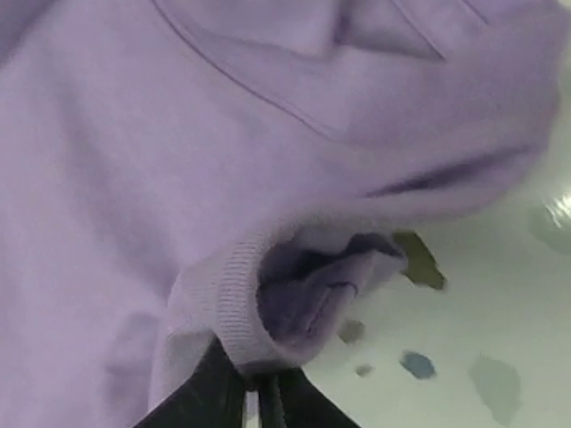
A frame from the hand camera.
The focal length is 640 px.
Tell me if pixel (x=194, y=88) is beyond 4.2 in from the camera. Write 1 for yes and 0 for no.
1
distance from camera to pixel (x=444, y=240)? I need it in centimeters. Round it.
Approximately 17 cm.
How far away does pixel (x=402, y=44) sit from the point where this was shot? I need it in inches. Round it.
It's 6 in away.
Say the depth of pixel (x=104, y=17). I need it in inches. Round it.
I'd estimate 7 in.
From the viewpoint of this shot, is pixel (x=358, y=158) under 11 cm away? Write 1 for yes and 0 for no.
0
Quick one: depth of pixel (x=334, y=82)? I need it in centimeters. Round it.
Roughly 16 cm from the viewpoint.
